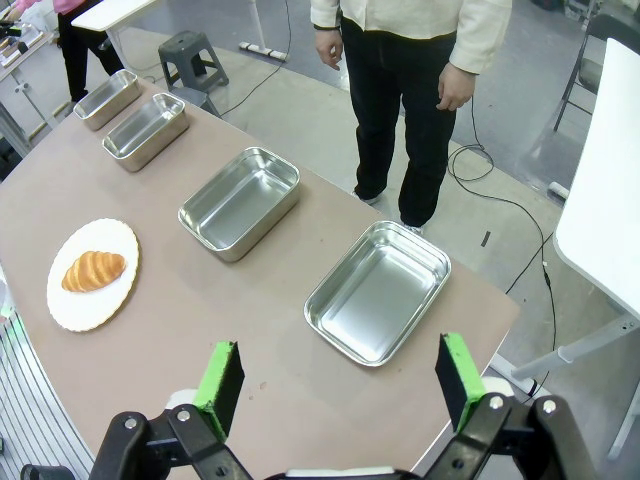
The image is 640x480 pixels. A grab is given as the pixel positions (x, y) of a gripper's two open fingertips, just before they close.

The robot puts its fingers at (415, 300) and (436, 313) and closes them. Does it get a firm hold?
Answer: Yes

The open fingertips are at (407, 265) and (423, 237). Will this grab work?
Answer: Yes

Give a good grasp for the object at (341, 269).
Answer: [[334, 253], [362, 281]]

